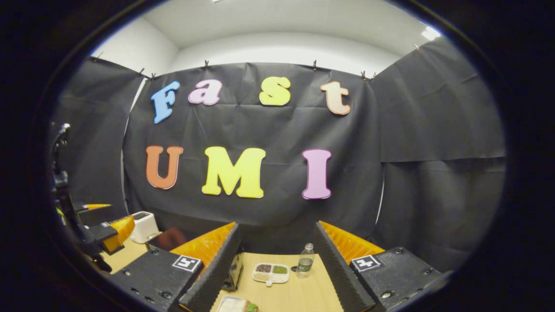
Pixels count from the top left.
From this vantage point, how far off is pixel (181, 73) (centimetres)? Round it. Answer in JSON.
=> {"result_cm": 91}
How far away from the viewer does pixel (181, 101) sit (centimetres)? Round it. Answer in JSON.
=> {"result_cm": 86}
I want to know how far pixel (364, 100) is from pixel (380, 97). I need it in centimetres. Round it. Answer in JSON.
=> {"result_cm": 14}
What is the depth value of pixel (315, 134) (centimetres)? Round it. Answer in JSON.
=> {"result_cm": 85}
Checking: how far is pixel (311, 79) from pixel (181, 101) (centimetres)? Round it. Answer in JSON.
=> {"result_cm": 93}
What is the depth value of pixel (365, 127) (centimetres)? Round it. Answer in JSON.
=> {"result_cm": 86}
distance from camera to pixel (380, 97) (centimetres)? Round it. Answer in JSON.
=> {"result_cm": 84}
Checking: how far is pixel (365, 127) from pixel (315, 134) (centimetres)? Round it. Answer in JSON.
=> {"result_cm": 35}
